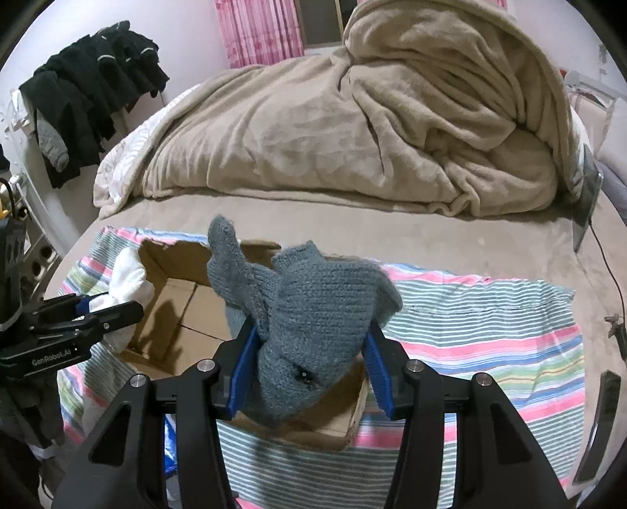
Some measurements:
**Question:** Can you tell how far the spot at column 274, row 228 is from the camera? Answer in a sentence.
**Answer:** In camera coordinates, the spot at column 274, row 228 has a depth of 364 mm.

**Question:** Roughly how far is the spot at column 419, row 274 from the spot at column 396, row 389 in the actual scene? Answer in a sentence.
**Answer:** The actual distance between the spot at column 419, row 274 and the spot at column 396, row 389 is close to 193 mm.

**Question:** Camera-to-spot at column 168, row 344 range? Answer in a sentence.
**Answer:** The spot at column 168, row 344 lies at roughly 214 mm from the camera.

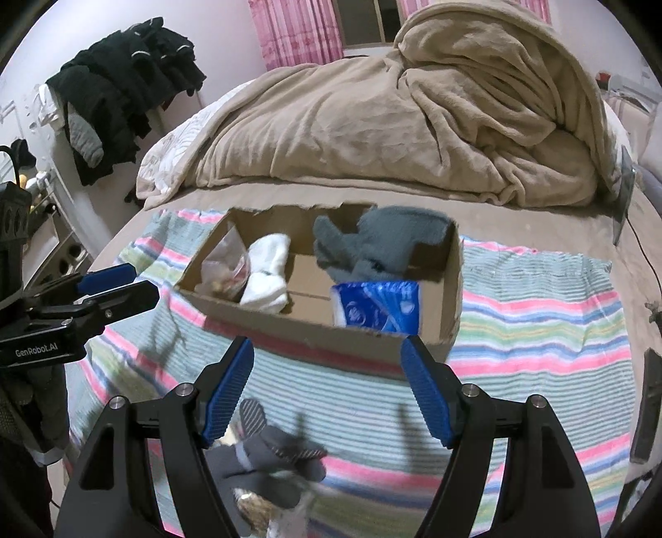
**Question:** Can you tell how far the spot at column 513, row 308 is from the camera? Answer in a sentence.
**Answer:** In camera coordinates, the spot at column 513, row 308 has a depth of 219 mm.

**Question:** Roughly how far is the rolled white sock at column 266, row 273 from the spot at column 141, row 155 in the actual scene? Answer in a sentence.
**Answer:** The actual distance between the rolled white sock at column 266, row 273 and the spot at column 141, row 155 is close to 1778 mm.

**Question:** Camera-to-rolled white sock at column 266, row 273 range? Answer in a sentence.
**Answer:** The rolled white sock at column 266, row 273 lies at roughly 257 mm from the camera.

